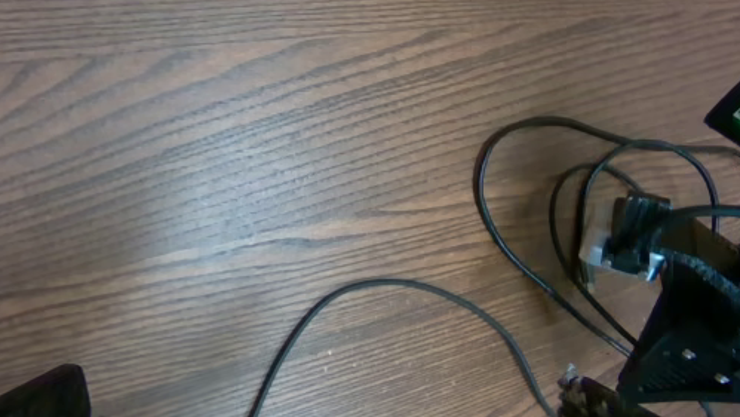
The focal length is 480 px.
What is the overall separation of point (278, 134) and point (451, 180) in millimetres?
132

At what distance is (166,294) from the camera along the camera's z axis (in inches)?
10.78

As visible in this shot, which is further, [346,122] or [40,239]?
[346,122]

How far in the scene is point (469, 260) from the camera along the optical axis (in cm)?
36.1

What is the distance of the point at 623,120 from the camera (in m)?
0.437

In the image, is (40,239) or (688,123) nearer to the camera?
(40,239)

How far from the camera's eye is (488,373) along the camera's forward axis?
1.183 ft

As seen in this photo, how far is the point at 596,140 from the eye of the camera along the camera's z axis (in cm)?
42.2

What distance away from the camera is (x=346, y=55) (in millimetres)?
333

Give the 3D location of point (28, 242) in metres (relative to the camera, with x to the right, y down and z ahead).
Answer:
(-0.186, 0.018, 0.247)

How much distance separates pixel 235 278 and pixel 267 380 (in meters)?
0.067

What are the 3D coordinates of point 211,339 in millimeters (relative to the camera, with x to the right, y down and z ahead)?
(-96, 79, 282)

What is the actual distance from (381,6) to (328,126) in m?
0.099

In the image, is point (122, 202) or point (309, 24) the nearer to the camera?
point (122, 202)

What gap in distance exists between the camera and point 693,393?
11.86 inches

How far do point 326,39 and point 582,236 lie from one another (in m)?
0.256

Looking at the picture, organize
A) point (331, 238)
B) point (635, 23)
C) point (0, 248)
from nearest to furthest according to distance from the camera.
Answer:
point (0, 248), point (331, 238), point (635, 23)

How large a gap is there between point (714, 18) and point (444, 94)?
324mm

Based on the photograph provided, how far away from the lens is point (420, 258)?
34.5cm

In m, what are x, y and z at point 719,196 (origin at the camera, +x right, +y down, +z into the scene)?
(0.330, -0.011, 0.481)

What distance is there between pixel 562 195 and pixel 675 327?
14.5cm

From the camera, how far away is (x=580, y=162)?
1.354 ft

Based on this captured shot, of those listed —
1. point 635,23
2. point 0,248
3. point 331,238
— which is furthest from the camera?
point 635,23
